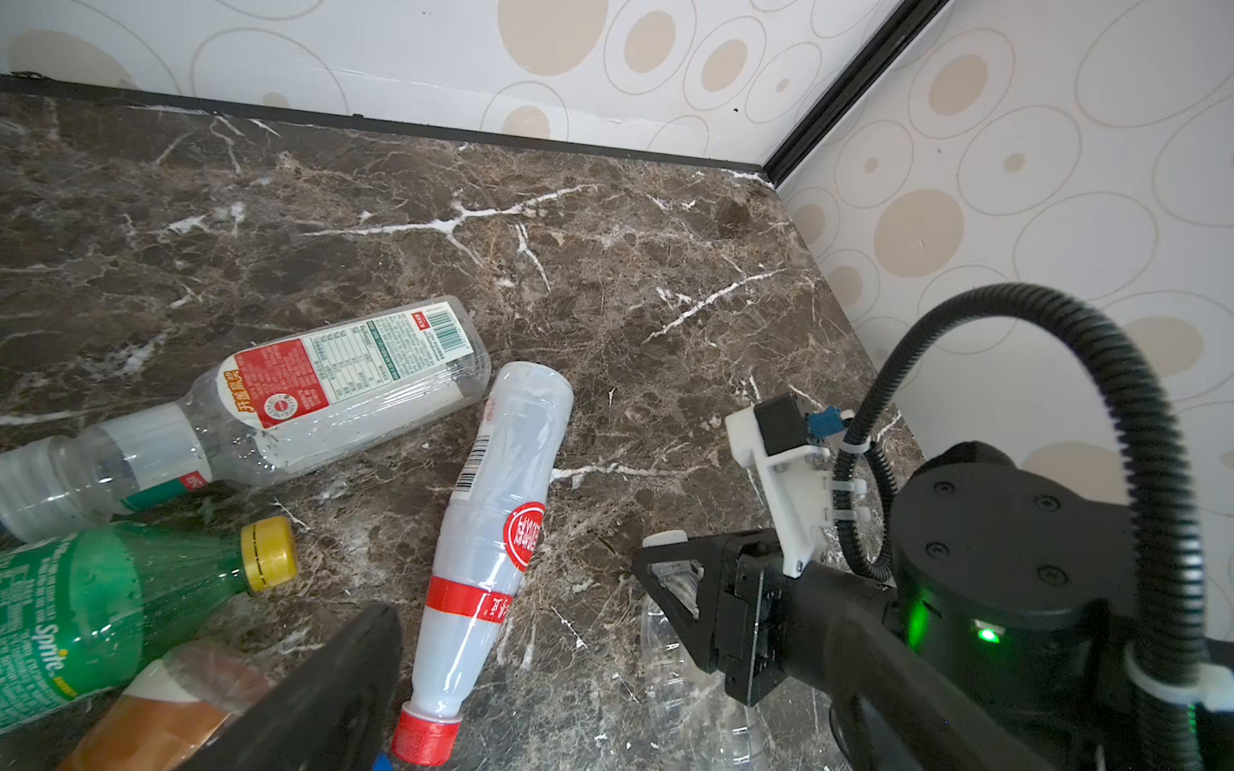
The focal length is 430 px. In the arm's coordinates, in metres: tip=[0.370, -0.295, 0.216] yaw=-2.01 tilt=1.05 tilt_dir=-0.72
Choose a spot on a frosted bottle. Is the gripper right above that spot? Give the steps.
Frosted bottle: pixel (297, 403)
Where the gripper would land: (475, 641)
Gap right in the image ≈ -0.105 m
Gap up in the image ≈ 0.097 m
Image right, in the arm's axes = (cos(yaw), sin(yaw)) = (cos(-2.01), sin(-2.01)) = (-0.425, -0.905)
Image up, in the arm's axes = (-sin(yaw), cos(yaw)) = (0.905, -0.425)
Move = gap right × image right + gap up × image up = -0.105 × (-0.425, -0.905) + 0.097 × (0.905, -0.425) = (0.132, 0.054) m
New position = tip + move = (0.370, -0.295) + (0.132, 0.054) = (0.502, -0.241) m
Distance to move = √(0.132² + 0.054²) = 0.143 m
Lined up (within 0.02 m)? 0.143 ≥ 0.02, so no
